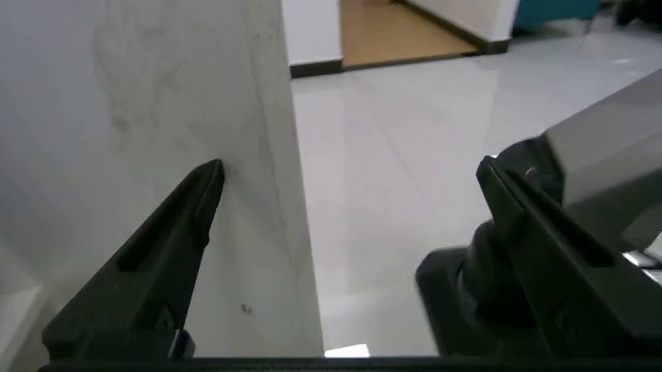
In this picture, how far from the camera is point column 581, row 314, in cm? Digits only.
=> 7.5
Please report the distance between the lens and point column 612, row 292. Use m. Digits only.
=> 0.072
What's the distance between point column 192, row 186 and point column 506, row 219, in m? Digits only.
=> 0.102
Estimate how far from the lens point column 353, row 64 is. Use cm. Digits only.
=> 170.8
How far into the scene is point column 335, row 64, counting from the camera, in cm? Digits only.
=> 175.2
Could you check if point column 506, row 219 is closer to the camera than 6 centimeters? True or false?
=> False
